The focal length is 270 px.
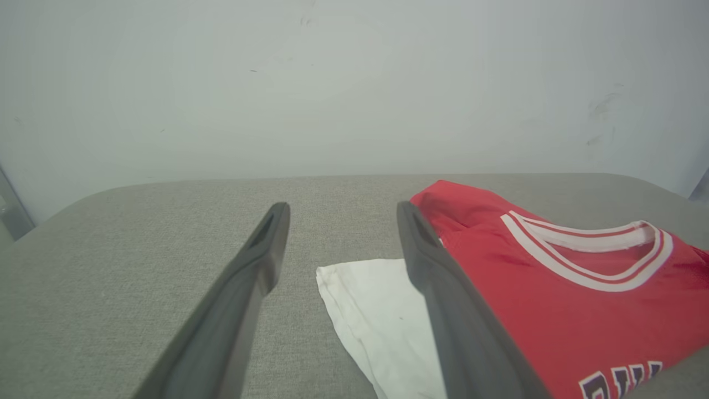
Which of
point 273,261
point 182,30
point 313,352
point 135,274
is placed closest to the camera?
point 273,261

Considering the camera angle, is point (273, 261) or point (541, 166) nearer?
point (273, 261)

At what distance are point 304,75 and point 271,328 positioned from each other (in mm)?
482

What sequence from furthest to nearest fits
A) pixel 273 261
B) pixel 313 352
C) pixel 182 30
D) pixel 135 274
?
pixel 182 30
pixel 135 274
pixel 313 352
pixel 273 261

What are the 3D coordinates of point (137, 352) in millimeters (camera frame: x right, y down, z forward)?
(-162, 122, 195)

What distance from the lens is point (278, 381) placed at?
18.4cm

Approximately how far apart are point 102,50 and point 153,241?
44.9cm

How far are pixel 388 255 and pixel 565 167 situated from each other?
2.326 ft

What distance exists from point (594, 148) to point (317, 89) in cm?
74.8

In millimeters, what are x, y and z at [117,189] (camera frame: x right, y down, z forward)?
(-402, -2, 449)

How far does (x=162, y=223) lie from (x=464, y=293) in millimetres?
382

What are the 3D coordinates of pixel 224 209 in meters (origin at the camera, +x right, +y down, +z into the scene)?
(-0.173, 0.025, 0.365)

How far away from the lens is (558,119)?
2.144 feet

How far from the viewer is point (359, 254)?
289mm

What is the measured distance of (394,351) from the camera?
0.203m

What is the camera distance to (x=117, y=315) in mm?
221

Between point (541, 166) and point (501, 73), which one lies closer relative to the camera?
point (501, 73)

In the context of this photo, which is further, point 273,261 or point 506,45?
point 506,45

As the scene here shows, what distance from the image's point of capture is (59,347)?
7.70 inches

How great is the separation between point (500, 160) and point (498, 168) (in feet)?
0.064

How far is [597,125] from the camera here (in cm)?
67.2

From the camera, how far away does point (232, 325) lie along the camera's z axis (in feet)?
0.205

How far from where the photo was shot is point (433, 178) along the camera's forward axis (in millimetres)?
475
